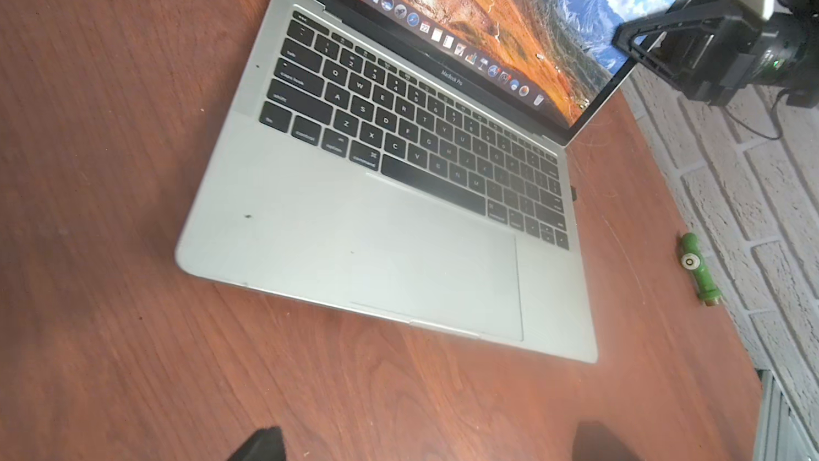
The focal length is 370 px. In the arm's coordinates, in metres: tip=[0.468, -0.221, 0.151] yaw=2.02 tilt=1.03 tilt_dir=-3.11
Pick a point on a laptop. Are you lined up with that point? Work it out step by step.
Laptop: at (383, 199)
Spot straight below the gripper: (290, 423)
Gap right in the image ≈ 0.040 m
Gap up in the image ≈ 0.133 m
Image right, in the arm's axes = (cos(yaw), sin(yaw)) = (cos(2.02), sin(2.02)) = (-0.434, 0.901)
Image up, in the arm's axes = (-sin(yaw), cos(yaw)) = (-0.901, -0.434)
Move = gap right × image right + gap up × image up = 0.040 × (-0.434, 0.901) + 0.133 × (-0.901, -0.434) = (-0.137, -0.022) m
Target = tip + move = (0.468, -0.221) + (-0.137, -0.022) = (0.331, -0.243) m
Length of the move = √((-0.137)² + (-0.022)²) = 0.139 m
Lined up (within 0.02 m)? 0.139 ≥ 0.02, so no
